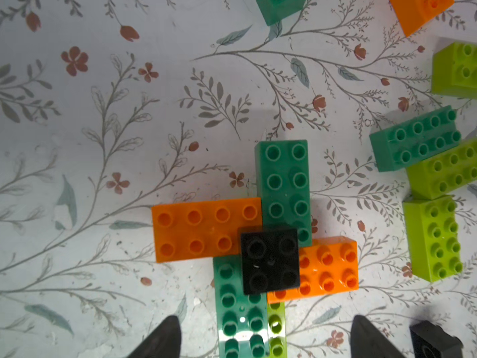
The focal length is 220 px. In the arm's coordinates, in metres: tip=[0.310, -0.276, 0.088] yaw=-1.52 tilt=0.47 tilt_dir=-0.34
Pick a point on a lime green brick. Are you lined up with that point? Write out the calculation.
Lime green brick: at (473, 72)
Where the gripper would land: (260, 298)
Gap right in the picture: about 0.179 m
Gap up in the picture: about 0.142 m
Picture right, in the arm's axes = (cos(yaw), sin(yaw)) = (cos(-1.52), sin(-1.52)) = (0.051, -0.999)
Picture up, in the arm's axes = (-sin(yaw), cos(yaw)) = (0.999, 0.051)
Move = gap right * picture right + gap up * picture up = 0.179 * (0.051, -0.999) + 0.142 * (0.999, 0.051) = (0.151, -0.172) m
New position = tip + move = (0.310, -0.276) + (0.151, -0.172) = (0.461, -0.448) m
Distance to move = sqrt(0.151^2 + (-0.172)^2) = 0.229 m
Lined up (within 0.02 m)? 0.229 >= 0.02, so no
